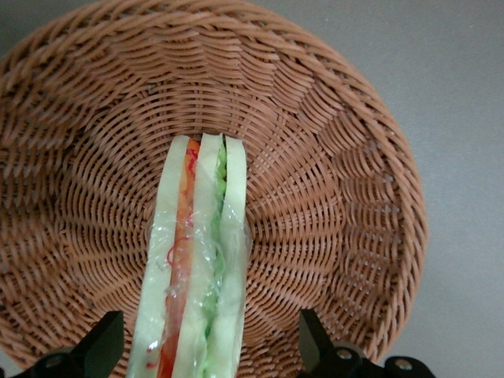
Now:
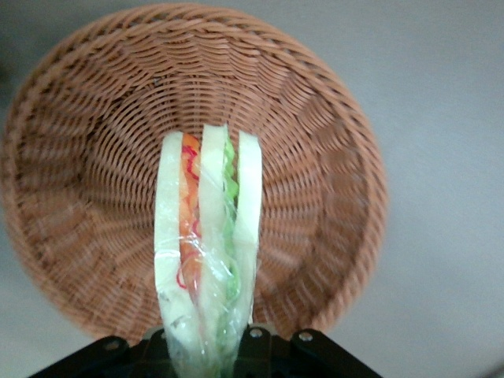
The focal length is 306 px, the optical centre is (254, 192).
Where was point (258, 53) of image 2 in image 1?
[277, 57]
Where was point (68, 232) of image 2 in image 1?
[35, 266]
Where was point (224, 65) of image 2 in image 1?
[233, 72]
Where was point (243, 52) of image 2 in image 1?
[258, 56]
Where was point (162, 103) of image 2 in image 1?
[157, 114]
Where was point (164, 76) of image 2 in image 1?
[161, 83]
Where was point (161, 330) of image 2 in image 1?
on the gripper
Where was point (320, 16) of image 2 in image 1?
[345, 21]
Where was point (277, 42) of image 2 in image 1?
[302, 45]
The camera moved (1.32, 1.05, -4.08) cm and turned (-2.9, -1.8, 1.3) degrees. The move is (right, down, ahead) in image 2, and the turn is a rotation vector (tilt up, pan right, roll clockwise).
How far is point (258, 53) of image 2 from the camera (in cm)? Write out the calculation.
Match in image 1: (277, 57)
Lens distortion: small
Without the rotation = (277, 57) rotated by (2.9, 1.8, -1.3) degrees = (284, 37)
Parallax in x = 284 - 258 = 26 px
Pixels from centre = 284 - 254 = 30 px
Depth = (focal length * move right - pixels from centre * move ahead) / parallax = (306 * 1.32 - 30 * (-4.08)) / 26 = (403.92 - (-122.4)) / 26 = 526.32 / 26 = 20.2 cm
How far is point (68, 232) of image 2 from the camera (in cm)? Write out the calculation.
Match in image 1: (35, 266)
Lens distortion: small
Without the rotation = (35, 266) rotated by (2.9, 1.8, -1.3) degrees = (53, 253)
Parallax in y = 253 - 232 = 21 px
Pixels from centre = 253 - 192 = 61 px
Depth = (focal length * move down - pixels from centre * move ahead) / parallax = (306 * 1.05 - 61 * (-4.08)) / 21 = (321.3 - (-248.88)) / 21 = 570.18 / 21 = 27.2 cm
